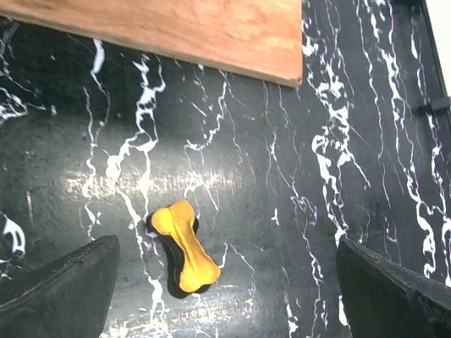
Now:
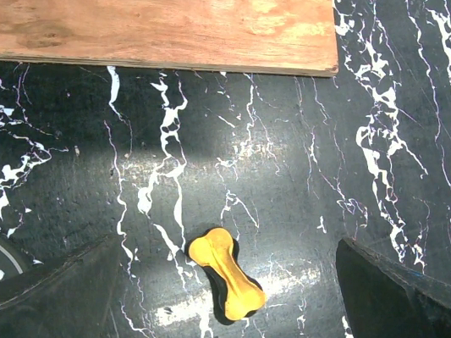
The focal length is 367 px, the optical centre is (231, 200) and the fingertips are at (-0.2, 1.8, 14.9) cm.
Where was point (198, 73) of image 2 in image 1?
[178, 62]
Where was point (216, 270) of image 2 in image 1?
[175, 240]
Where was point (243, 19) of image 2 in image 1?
[224, 23]
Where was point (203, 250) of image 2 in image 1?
[165, 220]
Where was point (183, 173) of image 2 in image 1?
[153, 148]
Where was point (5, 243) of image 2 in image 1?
out of view
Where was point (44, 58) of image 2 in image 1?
[34, 18]
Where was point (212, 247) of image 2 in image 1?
[174, 219]
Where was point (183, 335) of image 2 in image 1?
[135, 304]
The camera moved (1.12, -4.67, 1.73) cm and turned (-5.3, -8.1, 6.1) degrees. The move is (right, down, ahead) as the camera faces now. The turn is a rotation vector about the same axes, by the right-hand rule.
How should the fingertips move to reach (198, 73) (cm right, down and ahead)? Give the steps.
Same point in image 1: (178, 62)
Lens distortion: small
Without the rotation = (178, 62) rotated by (5.3, 8.1, -6.1) degrees = (213, 28)
Disparity in y = 28 - 73 = -45 px
Pixels from centre = 28 - 200 = -172 px
Depth = (focal length × move down - pixels from centre × move ahead) / disparity = (367 × (-4.67) - (-172) × 1.73) / (-45) = (-1713.89 - (-297.56)) / (-45) = -1416.33 / (-45) = 31.5 cm
Right of the camera = (x - centre x) × depth / focal length = (198 - 231) × 31.5 / 367 = -2.8 cm
Down from the camera = (y - centre y) × depth / focal length = (73 - 200) × 31.5 / 367 = -10.9 cm
From the fingertips = (right, down, depth) - fingertips = (-2.8, -10.9, 31.5) - (-0.2, 1.8, 14.9) = (-2.6, -12.7, 16.6) cm
Between the fingers? no
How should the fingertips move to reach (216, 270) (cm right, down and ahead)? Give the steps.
Same point in image 1: (175, 240)
Lens distortion: small
Without the rotation = (175, 240) rotated by (5.3, 8.1, -6.1) degrees = (230, 209)
Disparity in y = 209 - 270 = -61 px
Pixels from centre = 209 - 200 = 9 px
Depth = (focal length × move down - pixels from centre × move ahead) / disparity = (367 × (-4.67) - 9 × 1.73) / (-61) = (-1713.89 - 15.57) / (-61) = -1729.46 / (-61) = 28.4 cm
Right of the camera = (x - centre x) × depth / focal length = (216 - 231) × 28.4 / 367 = -1.2 cm
Down from the camera = (y - centre y) × depth / focal length = (270 - 200) × 28.4 / 367 = 5.4 cm
From the fingertips = (right, down, depth) - fingertips = (-1.2, 5.4, 28.4) - (-0.2, 1.8, 14.9) = (-1.0, 3.6, 13.5) cm
Between the fingers? no
